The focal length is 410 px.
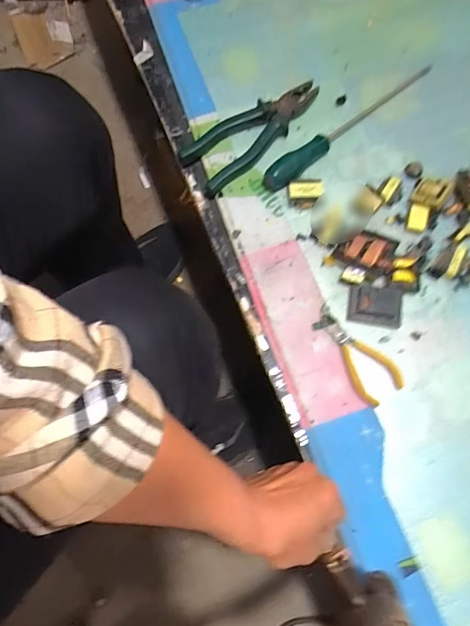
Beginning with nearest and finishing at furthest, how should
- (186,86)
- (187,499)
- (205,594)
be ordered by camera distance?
1. (187,499)
2. (186,86)
3. (205,594)

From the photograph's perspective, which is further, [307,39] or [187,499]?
[307,39]

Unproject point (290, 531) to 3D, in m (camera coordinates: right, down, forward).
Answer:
(0.043, 0.170, 0.317)

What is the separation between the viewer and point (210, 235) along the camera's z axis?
1.624 feet

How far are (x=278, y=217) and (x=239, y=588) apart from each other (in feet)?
1.825

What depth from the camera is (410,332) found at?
0.445 meters

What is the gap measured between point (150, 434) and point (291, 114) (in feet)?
1.474

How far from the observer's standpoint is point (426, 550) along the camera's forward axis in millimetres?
386

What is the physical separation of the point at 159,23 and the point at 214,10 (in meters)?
0.081

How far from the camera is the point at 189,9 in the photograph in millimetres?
582

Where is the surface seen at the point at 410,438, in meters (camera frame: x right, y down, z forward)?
(0.177, 0.126, 0.412)

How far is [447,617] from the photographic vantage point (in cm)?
36.9

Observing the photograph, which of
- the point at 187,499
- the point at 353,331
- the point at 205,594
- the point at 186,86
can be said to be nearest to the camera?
the point at 187,499

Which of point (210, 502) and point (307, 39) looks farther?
point (307, 39)

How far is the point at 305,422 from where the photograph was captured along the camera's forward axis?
424mm

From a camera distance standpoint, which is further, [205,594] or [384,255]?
[205,594]

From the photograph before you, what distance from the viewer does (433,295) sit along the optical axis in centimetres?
45.8

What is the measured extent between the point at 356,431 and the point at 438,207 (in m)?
0.274

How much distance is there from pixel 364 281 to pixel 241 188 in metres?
0.190

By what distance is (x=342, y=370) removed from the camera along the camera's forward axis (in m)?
0.438

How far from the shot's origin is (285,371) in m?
0.441

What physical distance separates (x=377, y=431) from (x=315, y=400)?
0.223 feet

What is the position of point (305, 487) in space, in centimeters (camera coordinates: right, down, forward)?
(5.9, 14.5, 34.0)
